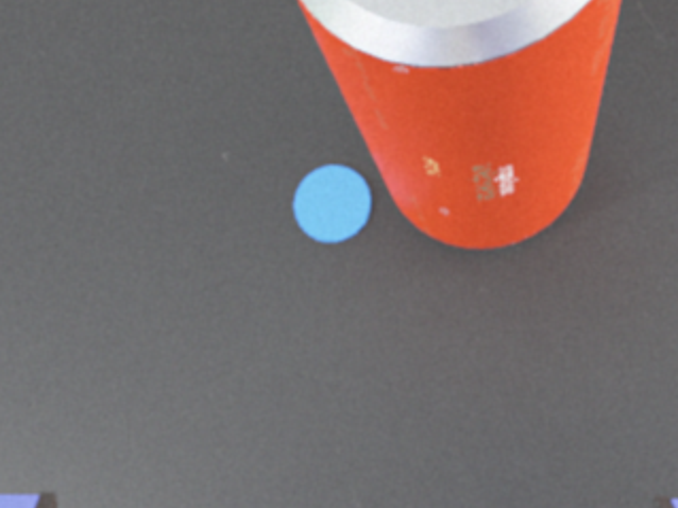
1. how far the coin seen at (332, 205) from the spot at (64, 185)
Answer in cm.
Looks like 8.1 cm.
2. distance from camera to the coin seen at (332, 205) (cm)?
I'd estimate 28.2 cm.
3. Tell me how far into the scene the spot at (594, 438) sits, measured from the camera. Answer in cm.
It's about 25.9 cm away.
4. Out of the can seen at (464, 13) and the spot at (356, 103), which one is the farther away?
The spot at (356, 103) sits farther back.
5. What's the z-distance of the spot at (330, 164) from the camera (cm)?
The depth is 28.6 cm.
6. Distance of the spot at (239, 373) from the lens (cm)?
Looks like 27.9 cm.
